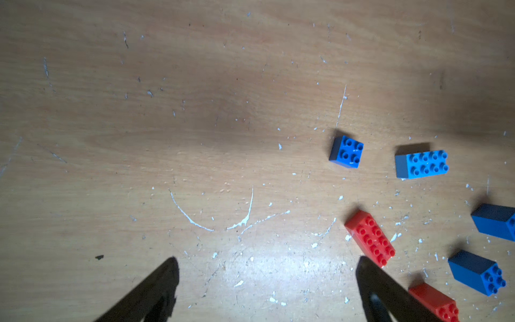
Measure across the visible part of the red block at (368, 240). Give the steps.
Actual span ≈ 3.5 cm
Opposite edges: (359, 247), (381, 231)
Span in the image = √((381 − 359)² + (247 − 231)²) = 27 px
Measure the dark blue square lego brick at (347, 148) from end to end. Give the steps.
Actual span ≈ 3.5 cm
Opposite edges: (342, 165), (351, 138)
Span in the image = √((351 − 342)² + (165 − 138)²) = 28 px
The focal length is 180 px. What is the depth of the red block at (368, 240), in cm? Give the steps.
Depth = focal length × actual span ÷ span in the image = 180 × 3.5 ÷ 27 = 23.3 cm
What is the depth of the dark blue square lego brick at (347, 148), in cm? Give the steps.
Depth = focal length × actual span ÷ span in the image = 180 × 3.5 ÷ 28 = 22.5 cm
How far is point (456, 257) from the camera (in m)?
0.281
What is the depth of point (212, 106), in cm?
22.5
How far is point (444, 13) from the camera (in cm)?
28.8
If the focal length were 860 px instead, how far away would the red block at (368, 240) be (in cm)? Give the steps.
Depth = focal length × actual span ÷ span in the image = 860 × 3.5 ÷ 27 = 111.5 cm
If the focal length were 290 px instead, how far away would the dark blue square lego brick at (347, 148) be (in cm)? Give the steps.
Depth = focal length × actual span ÷ span in the image = 290 × 3.5 ÷ 28 = 36.2 cm
